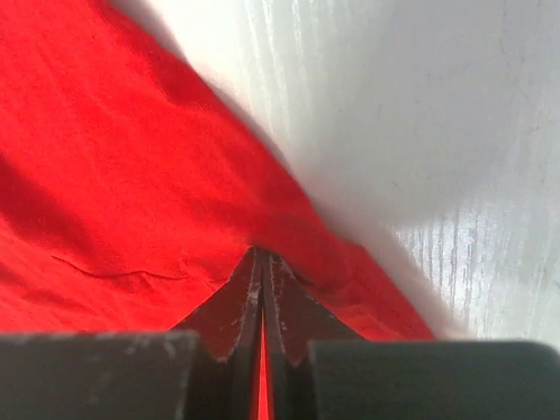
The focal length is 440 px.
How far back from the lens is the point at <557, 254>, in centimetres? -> 10.1 cm.
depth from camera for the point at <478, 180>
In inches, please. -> 3.9 in.
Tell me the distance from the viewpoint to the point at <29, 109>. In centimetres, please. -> 15.4 cm.
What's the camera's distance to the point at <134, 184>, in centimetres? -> 15.1 cm.
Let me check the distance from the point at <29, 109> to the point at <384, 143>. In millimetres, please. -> 127 mm.
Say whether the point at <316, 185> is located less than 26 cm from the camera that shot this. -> Yes.
